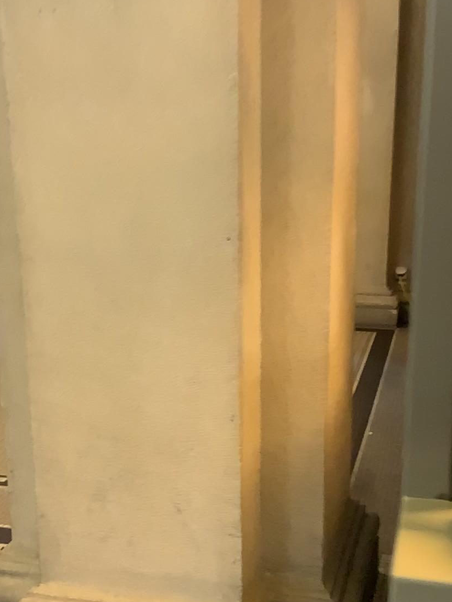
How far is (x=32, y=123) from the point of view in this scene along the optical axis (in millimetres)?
2010

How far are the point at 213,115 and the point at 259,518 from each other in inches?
39.8

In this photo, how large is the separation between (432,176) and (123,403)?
124 centimetres

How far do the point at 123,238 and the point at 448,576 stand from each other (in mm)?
1259

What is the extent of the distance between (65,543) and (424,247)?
1522 mm

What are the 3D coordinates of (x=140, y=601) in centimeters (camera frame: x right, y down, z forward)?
(-22, 76, 218)

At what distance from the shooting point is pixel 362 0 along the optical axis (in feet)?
6.63

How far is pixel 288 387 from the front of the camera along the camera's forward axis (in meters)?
2.16

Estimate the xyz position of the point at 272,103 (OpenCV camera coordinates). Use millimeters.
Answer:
(104, -446, 2026)

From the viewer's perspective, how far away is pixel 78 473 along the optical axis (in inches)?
85.2

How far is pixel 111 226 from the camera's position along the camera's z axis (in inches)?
78.9

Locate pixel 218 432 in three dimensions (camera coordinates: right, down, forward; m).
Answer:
(-0.02, 0.31, 2.04)

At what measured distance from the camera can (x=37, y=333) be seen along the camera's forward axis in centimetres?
210

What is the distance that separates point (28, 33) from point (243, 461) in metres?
1.09

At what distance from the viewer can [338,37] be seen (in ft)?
6.53

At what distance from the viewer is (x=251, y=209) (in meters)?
2.05

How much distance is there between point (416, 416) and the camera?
111 centimetres
